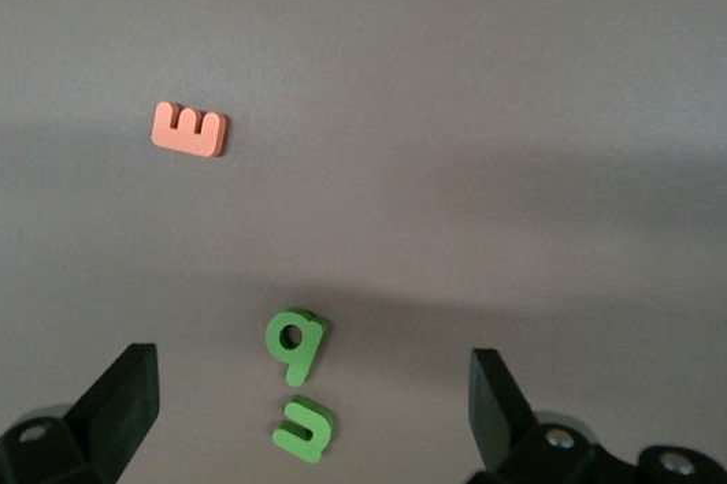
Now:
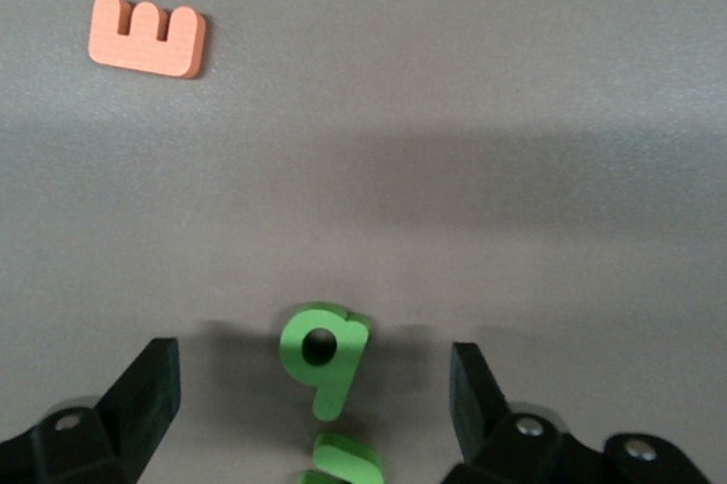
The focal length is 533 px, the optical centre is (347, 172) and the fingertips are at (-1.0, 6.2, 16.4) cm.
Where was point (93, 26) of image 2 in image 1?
[155, 122]
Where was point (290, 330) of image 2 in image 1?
[272, 324]
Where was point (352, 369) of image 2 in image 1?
[313, 352]
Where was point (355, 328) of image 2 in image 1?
[314, 326]
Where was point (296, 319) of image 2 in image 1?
[276, 318]
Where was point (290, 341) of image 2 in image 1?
[271, 331]
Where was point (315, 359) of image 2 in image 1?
[288, 344]
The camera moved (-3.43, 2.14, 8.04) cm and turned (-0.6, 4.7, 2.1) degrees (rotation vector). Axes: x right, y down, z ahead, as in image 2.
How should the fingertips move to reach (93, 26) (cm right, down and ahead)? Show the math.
Match in image 1: (155, 122)
Lens distortion: small
Without the rotation = (155, 122) rotated by (0.6, -4.7, -2.1) degrees = (102, 123)
Disparity in y = 123 − 26 = 97 px
Pixels from centre = 123 − 172 = -49 px
Depth = (focal length × move down − pixels from centre × move ahead) / disparity = (533 × 2.14 − (-49) × 8.04) / 97 = (1140.62 − (-393.96)) / 97 = 1534.58 / 97 = 15.8 cm
Right of the camera = (x − centre x) × depth / focal length = (93 − 347) × 15.8 / 533 = -7.5 cm
Down from the camera = (y − centre y) × depth / focal length = (26 − 172) × 15.8 / 533 = -4.3 cm
Offset = (right, down, depth) − fingertips = (-7.5, -4.3, 15.8) − (-1.0, 6.2, 16.4) = (-6.5, -10.5, -0.6) cm
Would the fingertips close on that exact spot? no
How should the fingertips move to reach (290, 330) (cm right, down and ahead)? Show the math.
Match in image 1: (272, 324)
Lens distortion: small
Without the rotation = (272, 324) rotated by (0.6, -4.7, -2.1) degrees = (233, 324)
Disparity in x = 233 − 290 = -57 px
Pixels from centre = 233 − 347 = -114 px
Depth = (focal length × move right − pixels from centre × move ahead) / disparity = (533 × (-3.43) − (-114) × 8.04) / (-57) = (-1828.19 − (-916.56)) / (-57) = -911.63 / (-57) = 16.0 cm
Right of the camera = (x − centre x) × depth / focal length = (290 − 347) × 16.0 / 533 = -1.7 cm
Down from the camera = (y − centre y) × depth / focal length = (330 − 172) × 16.0 / 533 = 4.7 cm
Offset = (right, down, depth) − fingertips = (-1.7, 4.7, 16.0) − (-1.0, 6.2, 16.4) = (-0.7, -1.5, -0.4) cm
Would the fingertips close on that exact spot? maybe
